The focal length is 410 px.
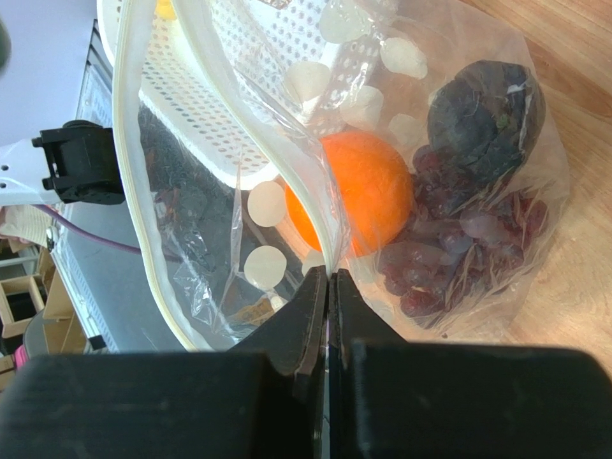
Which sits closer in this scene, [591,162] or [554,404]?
[554,404]

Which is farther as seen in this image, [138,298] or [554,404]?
[138,298]

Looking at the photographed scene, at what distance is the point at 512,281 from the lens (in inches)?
10.58

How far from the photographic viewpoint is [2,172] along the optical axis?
1.417 ft

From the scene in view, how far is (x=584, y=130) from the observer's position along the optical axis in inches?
9.49

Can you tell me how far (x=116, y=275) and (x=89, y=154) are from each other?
36.0cm

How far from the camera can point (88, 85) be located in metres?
0.730

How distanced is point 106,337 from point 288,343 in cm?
87.2

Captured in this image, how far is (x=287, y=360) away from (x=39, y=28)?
76.9cm

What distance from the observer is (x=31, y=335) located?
136.5 centimetres

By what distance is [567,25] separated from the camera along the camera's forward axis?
24.0 cm

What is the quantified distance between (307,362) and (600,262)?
25.2cm

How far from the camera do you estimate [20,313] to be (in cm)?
358.6

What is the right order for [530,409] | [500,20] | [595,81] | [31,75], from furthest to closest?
[31,75]
[500,20]
[595,81]
[530,409]

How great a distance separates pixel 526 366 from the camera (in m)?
0.032

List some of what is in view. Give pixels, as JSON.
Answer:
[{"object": "pale zipper", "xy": [122, 143]}, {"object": "dark purple round fruit", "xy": [485, 110]}]

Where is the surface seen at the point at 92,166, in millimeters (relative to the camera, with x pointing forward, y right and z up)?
(459, -232, 69)

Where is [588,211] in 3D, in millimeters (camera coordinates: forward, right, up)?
(245, 176, 11)
